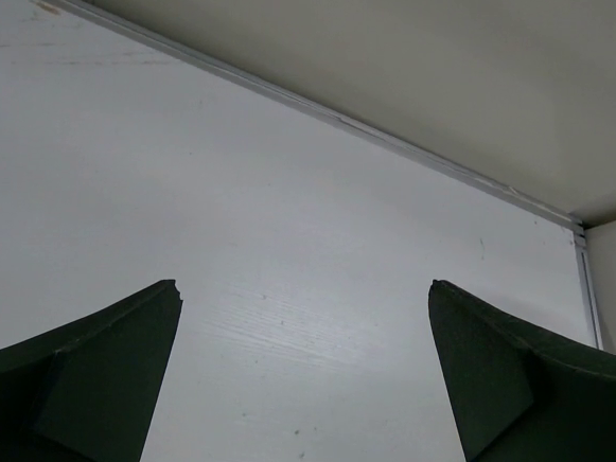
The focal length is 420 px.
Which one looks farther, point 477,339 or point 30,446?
point 477,339

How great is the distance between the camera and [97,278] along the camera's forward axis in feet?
1.588

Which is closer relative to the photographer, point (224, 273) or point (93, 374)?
point (93, 374)

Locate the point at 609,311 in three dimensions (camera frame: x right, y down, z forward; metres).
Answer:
(0.623, 0.165, 0.829)

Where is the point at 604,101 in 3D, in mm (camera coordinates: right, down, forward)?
(473, -207, 648)

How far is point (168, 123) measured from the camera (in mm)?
601

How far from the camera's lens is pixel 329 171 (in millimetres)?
681

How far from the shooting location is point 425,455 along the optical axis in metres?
0.552

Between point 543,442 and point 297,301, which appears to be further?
point 297,301

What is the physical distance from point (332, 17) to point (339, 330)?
0.451 m

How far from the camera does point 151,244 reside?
0.524m

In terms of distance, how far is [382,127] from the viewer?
0.786 m

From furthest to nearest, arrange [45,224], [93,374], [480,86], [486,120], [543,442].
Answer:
[486,120] > [480,86] > [45,224] > [93,374] > [543,442]

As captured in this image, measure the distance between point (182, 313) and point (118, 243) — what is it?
116 mm

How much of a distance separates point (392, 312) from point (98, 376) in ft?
1.839

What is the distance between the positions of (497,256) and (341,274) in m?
0.335

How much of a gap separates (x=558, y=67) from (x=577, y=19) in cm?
7.6

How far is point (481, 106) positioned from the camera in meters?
0.701

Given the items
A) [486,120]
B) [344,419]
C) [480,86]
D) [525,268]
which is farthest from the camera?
[525,268]

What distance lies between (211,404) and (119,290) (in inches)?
6.72

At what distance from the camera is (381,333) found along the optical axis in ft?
1.968

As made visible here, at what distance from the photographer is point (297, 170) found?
2.155 feet

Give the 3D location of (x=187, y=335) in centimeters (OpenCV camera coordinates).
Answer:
(-14.5, 12.5, 49.7)
